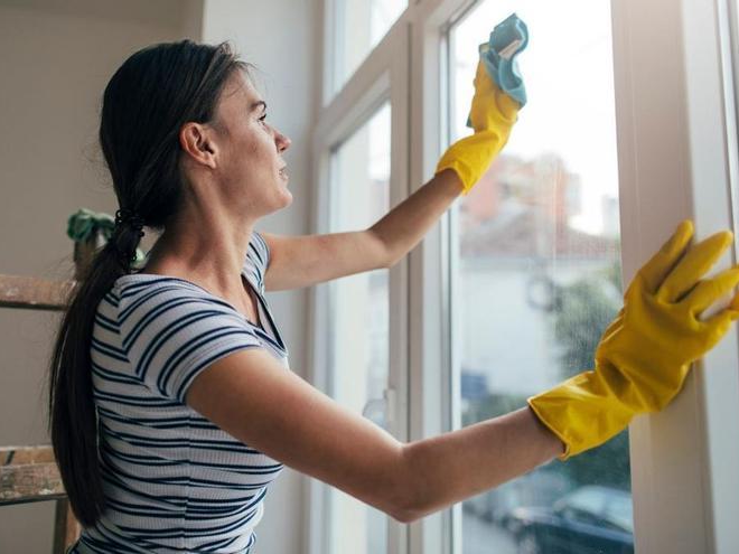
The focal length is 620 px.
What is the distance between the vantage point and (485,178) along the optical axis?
122cm

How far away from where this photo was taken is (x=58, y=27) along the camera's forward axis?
8.80 feet

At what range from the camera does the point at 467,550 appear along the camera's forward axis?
3.93ft

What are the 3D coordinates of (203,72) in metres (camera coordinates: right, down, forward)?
(-0.26, -0.32, 0.96)

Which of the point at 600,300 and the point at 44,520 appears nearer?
the point at 600,300

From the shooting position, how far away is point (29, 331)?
2.49 meters

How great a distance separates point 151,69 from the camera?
36.6 inches

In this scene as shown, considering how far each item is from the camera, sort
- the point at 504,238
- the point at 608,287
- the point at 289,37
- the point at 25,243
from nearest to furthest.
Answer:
the point at 608,287 → the point at 504,238 → the point at 289,37 → the point at 25,243

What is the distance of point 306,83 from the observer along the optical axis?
211 cm

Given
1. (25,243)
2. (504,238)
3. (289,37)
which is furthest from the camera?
(25,243)

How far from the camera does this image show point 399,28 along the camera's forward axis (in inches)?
55.9

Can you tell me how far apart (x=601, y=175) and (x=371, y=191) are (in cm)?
99

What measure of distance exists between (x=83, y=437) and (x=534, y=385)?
2.32ft

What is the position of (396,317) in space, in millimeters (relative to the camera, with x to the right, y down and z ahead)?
(57, 86, 1335)

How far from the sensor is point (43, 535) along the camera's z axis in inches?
95.6

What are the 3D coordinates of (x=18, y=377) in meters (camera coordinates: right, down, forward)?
(-1.45, 0.42, 2.47)

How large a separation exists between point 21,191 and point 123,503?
2118 mm

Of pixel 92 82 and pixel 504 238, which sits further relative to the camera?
pixel 92 82

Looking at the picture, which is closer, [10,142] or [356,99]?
[356,99]

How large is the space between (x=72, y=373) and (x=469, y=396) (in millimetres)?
715

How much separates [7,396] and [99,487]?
74.8 inches

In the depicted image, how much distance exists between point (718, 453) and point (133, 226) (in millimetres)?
825

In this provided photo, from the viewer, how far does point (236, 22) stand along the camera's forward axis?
6.78ft
